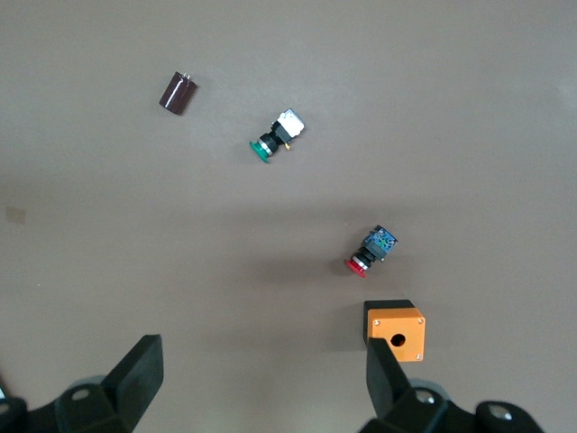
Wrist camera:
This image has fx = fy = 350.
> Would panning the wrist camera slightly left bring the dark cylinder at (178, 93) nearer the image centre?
yes
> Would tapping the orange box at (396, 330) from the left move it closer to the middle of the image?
no
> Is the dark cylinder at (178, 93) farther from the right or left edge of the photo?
right
